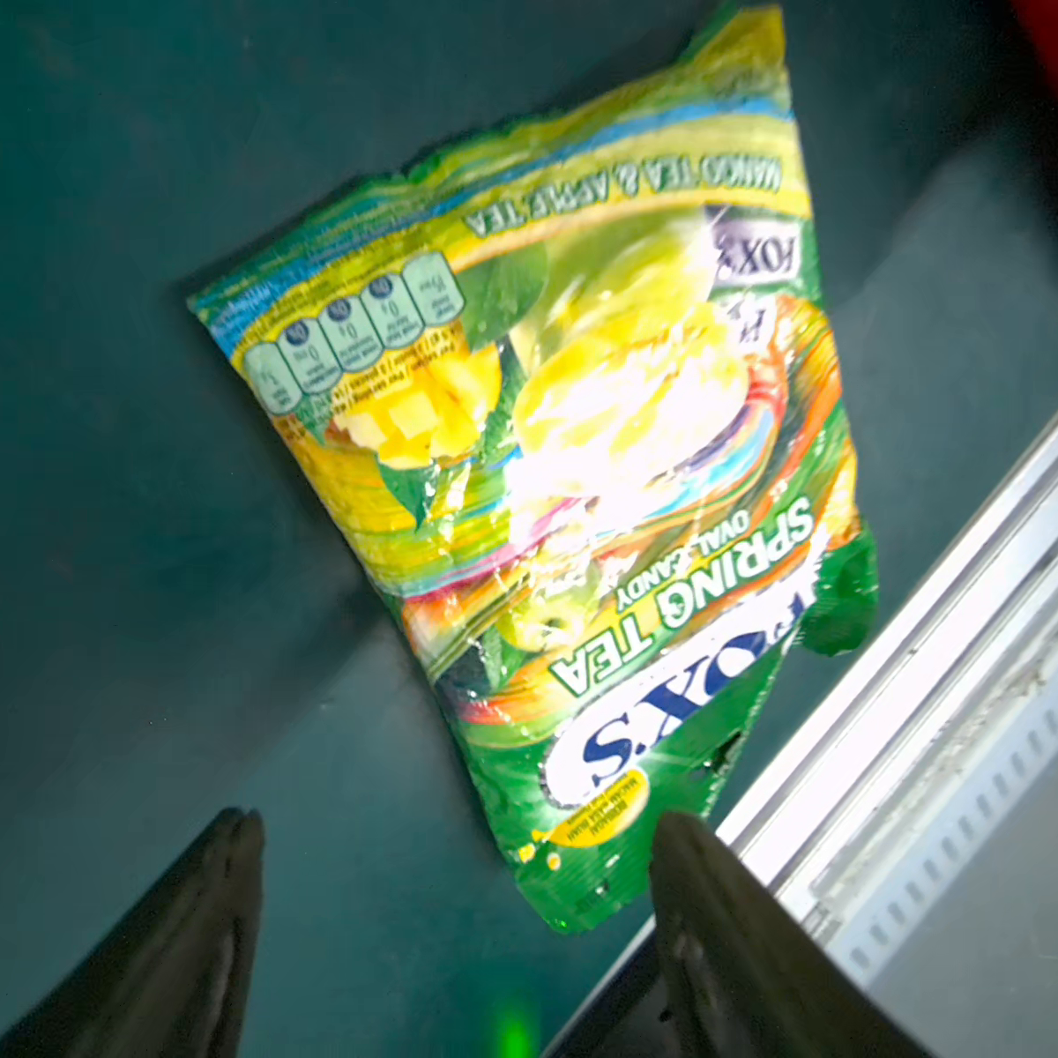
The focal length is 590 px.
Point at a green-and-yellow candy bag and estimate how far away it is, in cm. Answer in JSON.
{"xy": [530, 346], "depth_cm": 11.3}
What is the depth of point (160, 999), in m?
0.066
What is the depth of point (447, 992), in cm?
17.8
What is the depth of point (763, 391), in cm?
13.0
